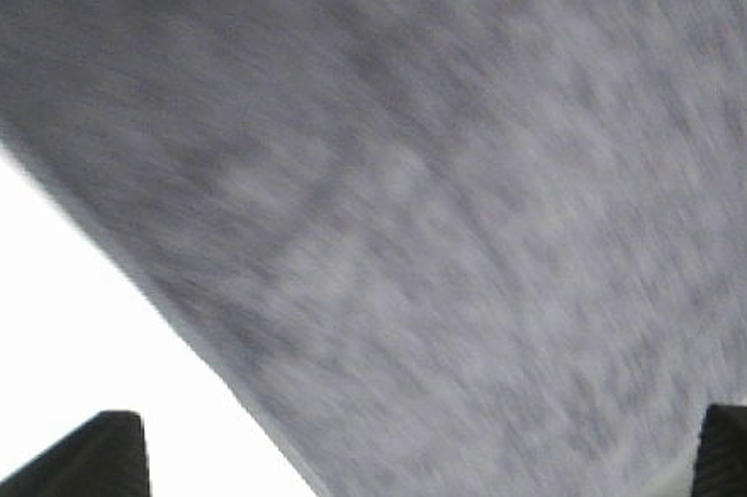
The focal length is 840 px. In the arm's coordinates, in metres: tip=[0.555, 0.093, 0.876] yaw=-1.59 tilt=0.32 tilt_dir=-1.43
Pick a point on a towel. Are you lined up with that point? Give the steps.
Towel: pixel (511, 216)
Where the gripper would land: (266, 208)
Error right in the image ≈ 0.082 m
Error up in the image ≈ -0.008 m
Image right, in the arm's axes = (cos(yaw), sin(yaw)) = (cos(-1.59), sin(-1.59)) = (-0.019, -1.000)
Image up, in the arm's axes = (-sin(yaw), cos(yaw)) = (1.000, -0.019)
Move = error right × image right + error up × image up = 0.082 × (-0.019, -1.000) + (-0.008) × (1.000, -0.019) = (-0.010, -0.082) m
Target = tip + move = (0.555, 0.093) + (-0.010, -0.082) = (0.545, 0.011) m
Length of the move = √((-0.010)² + (-0.082)²) = 0.083 m
Lined up (within 0.02 m)? 0.083 ≥ 0.02, so no
